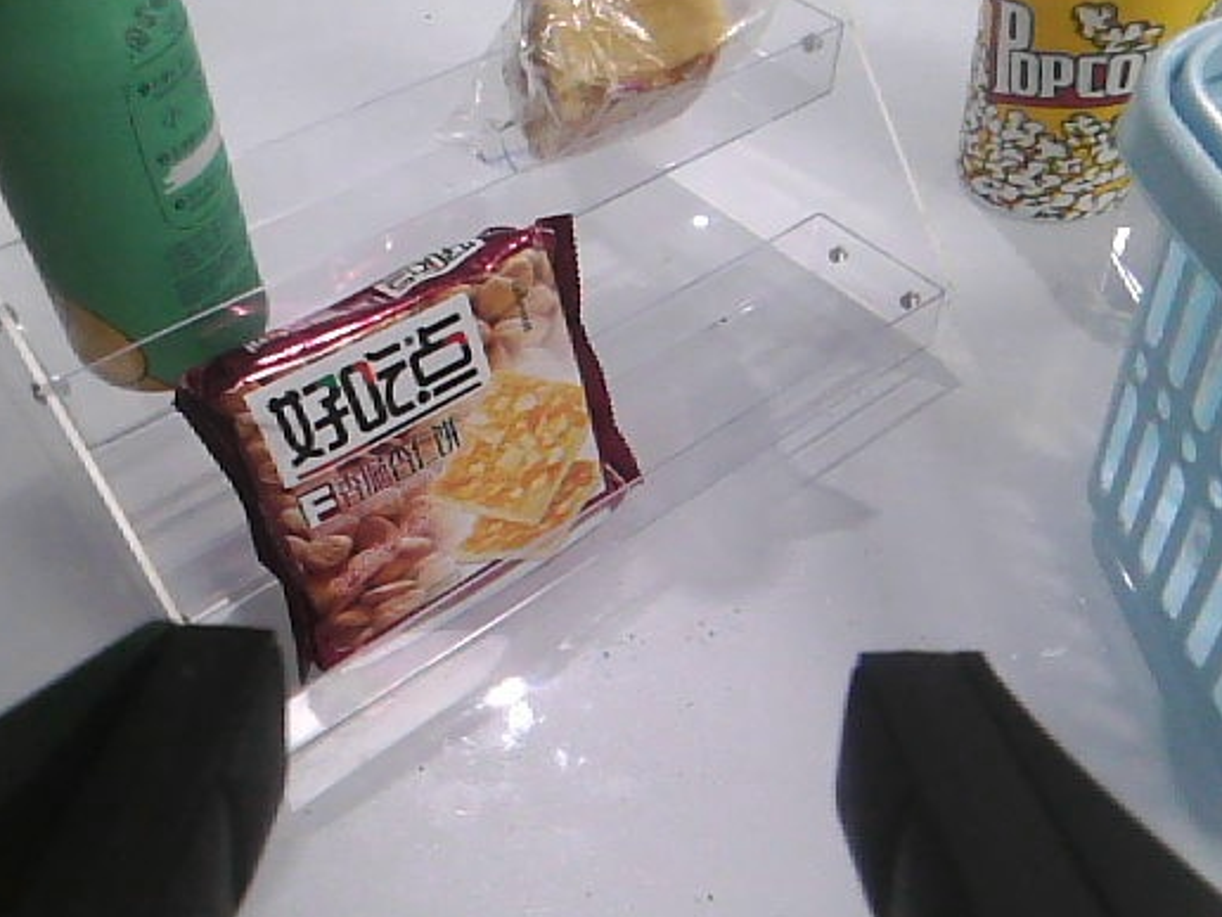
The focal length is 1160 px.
Please work out how wide the maroon-edged cracker packet is. I need it in metres. Reply in plain English. -> My estimate is 0.13 m.
Compute the depth of the maroon-edged cracker packet in camera coordinates. I need it in metres. Reply in plain English. -> Approximately 0.38 m.
